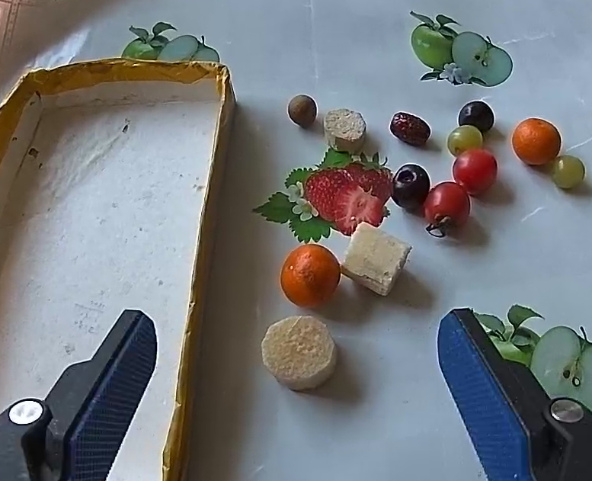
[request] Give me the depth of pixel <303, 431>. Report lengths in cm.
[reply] The depth is 24.4 cm.
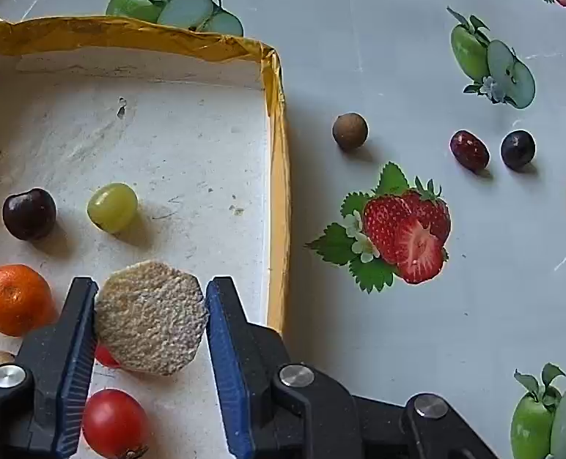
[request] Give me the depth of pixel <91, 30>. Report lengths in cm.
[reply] The depth is 22.5 cm.
